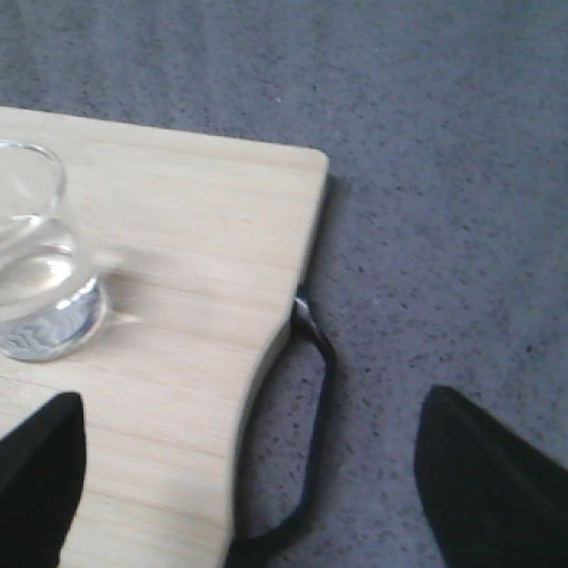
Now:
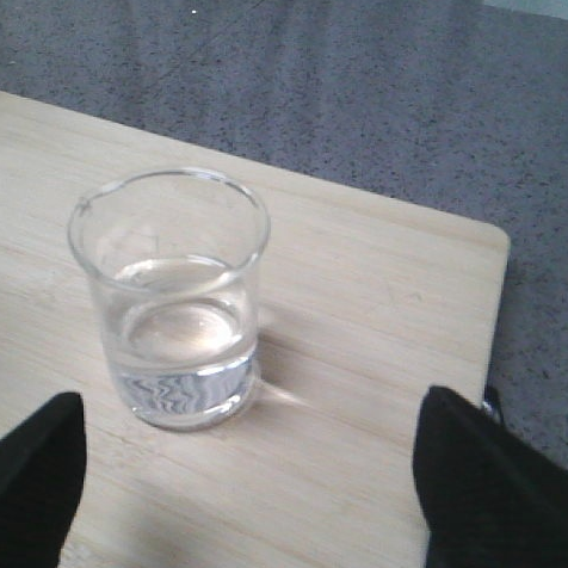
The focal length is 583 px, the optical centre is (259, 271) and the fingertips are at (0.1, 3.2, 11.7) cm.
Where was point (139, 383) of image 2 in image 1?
out of view
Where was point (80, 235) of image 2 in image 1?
out of view
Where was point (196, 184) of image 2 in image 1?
[1, 153]
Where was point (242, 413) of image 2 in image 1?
[96, 339]
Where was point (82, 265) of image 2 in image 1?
out of view
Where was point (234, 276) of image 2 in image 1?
[45, 220]
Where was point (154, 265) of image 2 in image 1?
out of view
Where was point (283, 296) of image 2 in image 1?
[131, 238]
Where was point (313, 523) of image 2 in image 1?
[152, 411]
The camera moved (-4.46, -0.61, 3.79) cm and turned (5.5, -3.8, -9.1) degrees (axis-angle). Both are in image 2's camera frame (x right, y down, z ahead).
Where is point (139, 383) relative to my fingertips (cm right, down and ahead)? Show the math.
Match in image 1: out of view, so can't triangulate
Depth ~ 16.3 cm
Right of the camera = (x - centre x) * depth / focal length = (139 - 259) * 16.3 / 583 = -3.4 cm
Down from the camera = (y - centre y) * depth / focal length = (383 - 271) * 16.3 / 583 = 3.1 cm
From the fingertips = (right, down, depth) - fingertips = (-3.4, 3.1, 16.3) - (0.1, 3.2, 11.7) = (-3.5, -0.1, 4.6) cm
Would closing now pinch that exact spot? no
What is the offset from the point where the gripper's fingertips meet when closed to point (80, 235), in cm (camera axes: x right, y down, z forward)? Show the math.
Match in image 1: out of view, so can't triangulate
Depth ~ 14.5 cm
Right of the camera = (x - centre x) * depth / focal length = (80 - 259) * 14.5 / 583 = -4.5 cm
Down from the camera = (y - centre y) * depth / focal length = (235 - 271) * 14.5 / 583 = -0.9 cm
From the fingertips = (right, down, depth) - fingertips = (-4.5, -0.9, 14.5) - (0.1, 3.2, 11.7) = (-4.6, -4.1, 2.8) cm
Would closing now pinch that exact spot? no
